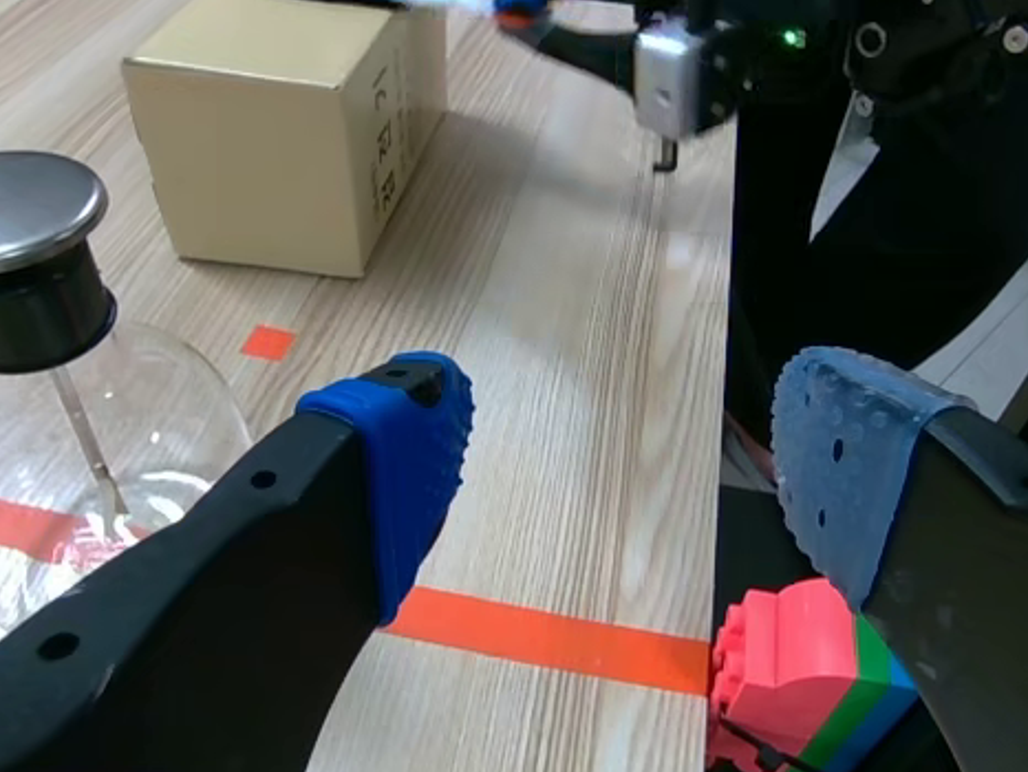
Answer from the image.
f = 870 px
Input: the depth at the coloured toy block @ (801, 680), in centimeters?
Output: Approximately 25.3 centimeters
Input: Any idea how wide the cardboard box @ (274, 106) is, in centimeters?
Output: Approximately 14.1 centimeters
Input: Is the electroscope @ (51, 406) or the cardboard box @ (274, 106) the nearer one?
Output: The electroscope
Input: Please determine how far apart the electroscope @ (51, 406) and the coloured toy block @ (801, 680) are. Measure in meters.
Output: Approximately 0.224 meters
